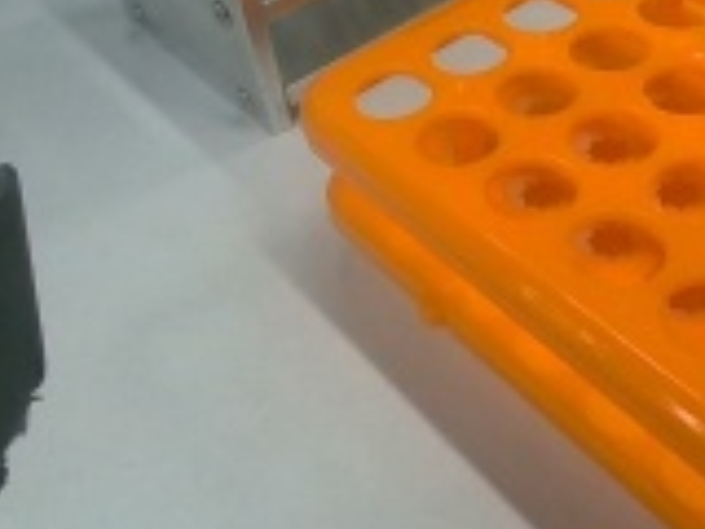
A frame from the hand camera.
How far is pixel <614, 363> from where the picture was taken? Roughly 15.6 centimeters
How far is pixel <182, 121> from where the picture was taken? Roughly 29.9 centimeters
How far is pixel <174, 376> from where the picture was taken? Roughly 23.0 centimeters
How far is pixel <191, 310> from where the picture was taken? Roughly 24.4 centimeters
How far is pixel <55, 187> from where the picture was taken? Roughly 28.7 centimeters
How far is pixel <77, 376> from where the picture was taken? Roughly 23.5 centimeters
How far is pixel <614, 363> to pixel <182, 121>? Roughly 18.2 centimeters
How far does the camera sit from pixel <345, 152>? Roughly 20.6 centimeters
